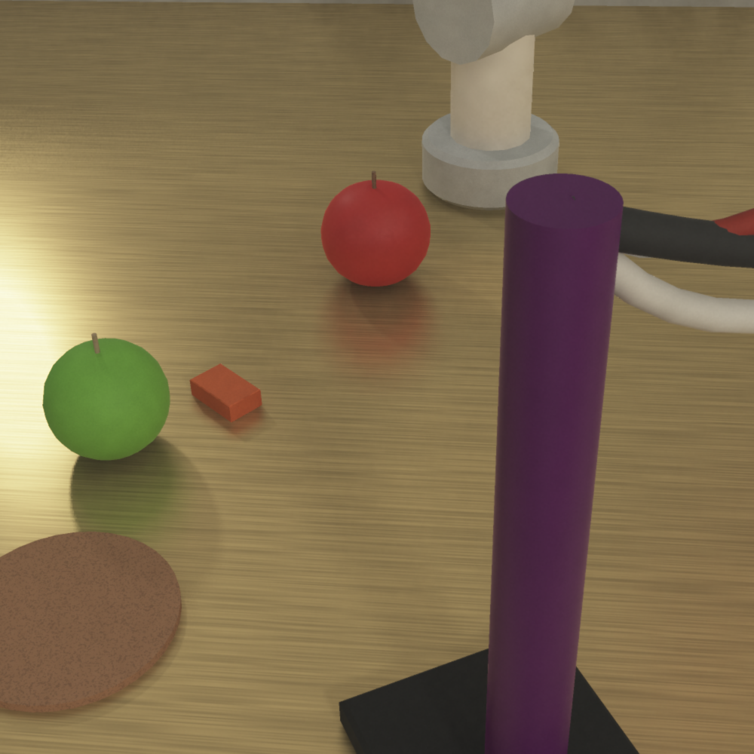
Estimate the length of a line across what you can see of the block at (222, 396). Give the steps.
Actual size ~ 2.3 cm
Edge pixels: (214, 409), (237, 374)
Apparent size = sqrt((237 - 214)**2 + (409 - 374)**2) = 42 px
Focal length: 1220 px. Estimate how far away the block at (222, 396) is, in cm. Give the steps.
Depth = focal length * actual size / apparent size = 1220 * 2.3 / 42 = 66.8 cm
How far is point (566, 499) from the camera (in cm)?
33.1
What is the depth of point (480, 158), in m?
0.776
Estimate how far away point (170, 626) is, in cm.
50.7
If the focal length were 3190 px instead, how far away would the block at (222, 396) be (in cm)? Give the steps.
Depth = focal length * actual size / apparent size = 3190 * 2.3 / 42 = 174.7 cm
